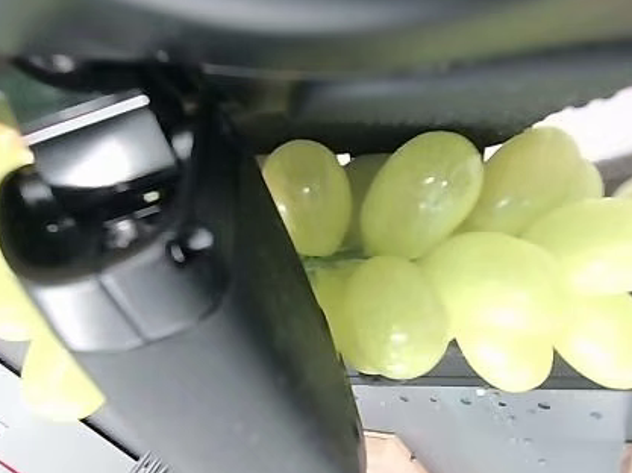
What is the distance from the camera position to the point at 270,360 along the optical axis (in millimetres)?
66

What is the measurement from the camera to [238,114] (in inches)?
3.26

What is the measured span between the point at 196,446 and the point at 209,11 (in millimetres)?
60

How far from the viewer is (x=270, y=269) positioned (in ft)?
0.223

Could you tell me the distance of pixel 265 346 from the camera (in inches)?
2.55

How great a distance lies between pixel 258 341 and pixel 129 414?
2.2cm

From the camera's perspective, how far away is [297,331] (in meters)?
0.073

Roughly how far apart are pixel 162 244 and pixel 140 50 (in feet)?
0.071

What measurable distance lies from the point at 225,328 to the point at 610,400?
46.3 cm

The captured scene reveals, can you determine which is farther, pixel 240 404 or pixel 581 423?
pixel 581 423

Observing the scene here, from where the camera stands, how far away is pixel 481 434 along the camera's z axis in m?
0.533

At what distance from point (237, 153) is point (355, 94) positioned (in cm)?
2.3

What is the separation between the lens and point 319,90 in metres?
0.074

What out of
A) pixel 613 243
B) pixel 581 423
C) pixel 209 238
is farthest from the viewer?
pixel 581 423

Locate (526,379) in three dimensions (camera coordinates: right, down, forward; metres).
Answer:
(0.048, 0.033, 0.101)

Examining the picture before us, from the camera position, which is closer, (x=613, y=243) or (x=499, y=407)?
(x=613, y=243)

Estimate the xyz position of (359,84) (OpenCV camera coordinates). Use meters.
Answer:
(0.006, -0.022, 0.070)

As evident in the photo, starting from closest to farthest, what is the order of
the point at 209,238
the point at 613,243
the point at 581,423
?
the point at 209,238, the point at 613,243, the point at 581,423

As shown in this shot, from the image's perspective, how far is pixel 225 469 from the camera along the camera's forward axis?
0.241 ft

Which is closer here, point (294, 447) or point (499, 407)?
point (294, 447)

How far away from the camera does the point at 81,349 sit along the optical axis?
57 millimetres

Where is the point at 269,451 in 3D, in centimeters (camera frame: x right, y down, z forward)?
(-0.8, 3.6, 7.3)
